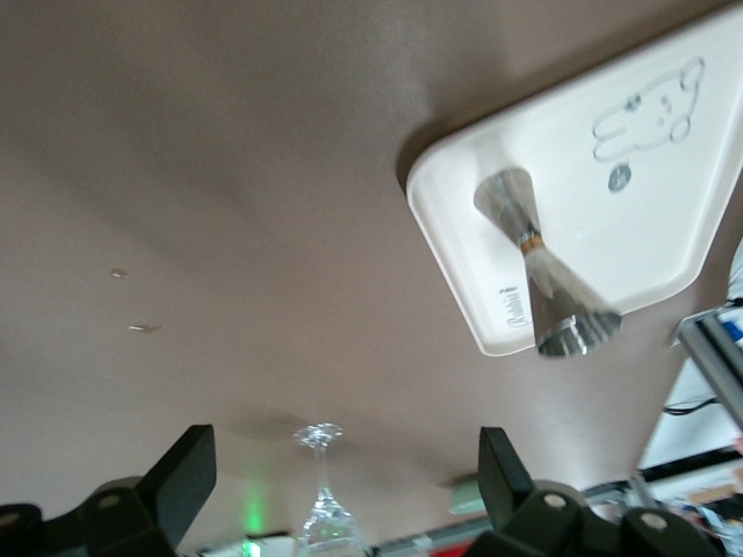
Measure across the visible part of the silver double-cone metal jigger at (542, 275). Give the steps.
Actual size ≈ 12.4 cm
Endpoints: (481, 182), (590, 349)
Size in the image = √((590 − 481)² + (349 − 182)²) = 199 px
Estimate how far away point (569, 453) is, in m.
1.03
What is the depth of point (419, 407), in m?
0.61
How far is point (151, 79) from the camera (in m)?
0.20
